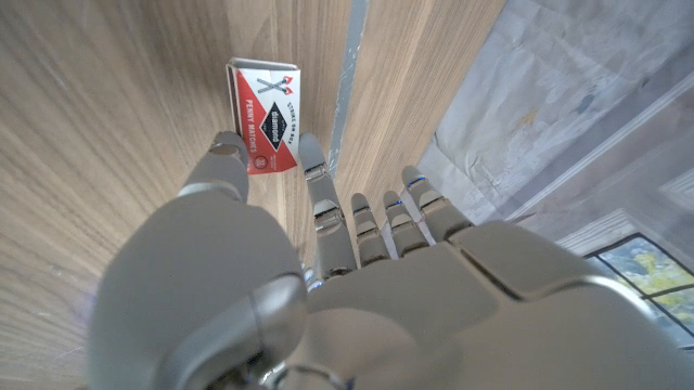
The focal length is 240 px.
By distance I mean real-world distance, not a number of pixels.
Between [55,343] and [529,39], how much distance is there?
2.015ft

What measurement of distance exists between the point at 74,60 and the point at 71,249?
135 mm

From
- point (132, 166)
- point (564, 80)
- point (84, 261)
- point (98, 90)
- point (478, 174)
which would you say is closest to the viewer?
point (98, 90)

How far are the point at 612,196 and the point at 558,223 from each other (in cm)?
6.9

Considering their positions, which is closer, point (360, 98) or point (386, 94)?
point (360, 98)

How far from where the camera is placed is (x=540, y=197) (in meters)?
0.364

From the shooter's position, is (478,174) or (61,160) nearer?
(61,160)

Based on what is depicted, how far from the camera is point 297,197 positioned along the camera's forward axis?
326mm

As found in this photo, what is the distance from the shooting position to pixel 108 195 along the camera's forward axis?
6.76 inches

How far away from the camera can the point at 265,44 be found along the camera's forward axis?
16.9 cm

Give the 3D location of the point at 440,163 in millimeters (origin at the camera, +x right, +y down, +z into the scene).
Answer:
(202, -72, 495)

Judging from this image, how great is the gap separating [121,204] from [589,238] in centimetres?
53.2

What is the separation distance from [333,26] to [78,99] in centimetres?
16.7

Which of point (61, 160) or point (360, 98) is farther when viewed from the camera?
point (360, 98)

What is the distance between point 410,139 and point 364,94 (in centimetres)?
18.4

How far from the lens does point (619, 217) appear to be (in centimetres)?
30.2

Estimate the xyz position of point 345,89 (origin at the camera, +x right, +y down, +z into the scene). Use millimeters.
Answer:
(3, -105, 247)

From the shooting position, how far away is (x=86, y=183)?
15.8cm

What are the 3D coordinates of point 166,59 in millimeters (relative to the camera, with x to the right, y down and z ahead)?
(-102, -76, 141)

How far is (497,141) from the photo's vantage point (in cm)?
39.0

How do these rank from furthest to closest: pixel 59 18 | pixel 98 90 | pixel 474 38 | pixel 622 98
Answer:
pixel 474 38 > pixel 622 98 > pixel 98 90 > pixel 59 18

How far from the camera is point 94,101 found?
0.439ft

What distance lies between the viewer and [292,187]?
30.3cm
